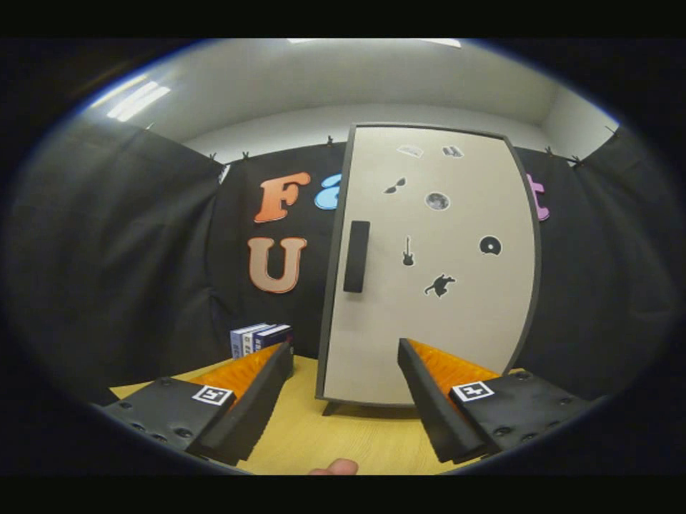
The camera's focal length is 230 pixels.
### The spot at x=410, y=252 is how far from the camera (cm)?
42.1 centimeters

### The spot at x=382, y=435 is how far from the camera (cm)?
39.1 centimeters

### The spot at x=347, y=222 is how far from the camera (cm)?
46.3 centimeters

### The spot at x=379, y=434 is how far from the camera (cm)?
39.7 centimeters

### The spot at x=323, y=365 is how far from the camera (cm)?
43.2 centimeters

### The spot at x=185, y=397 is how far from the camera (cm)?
5.9 centimeters

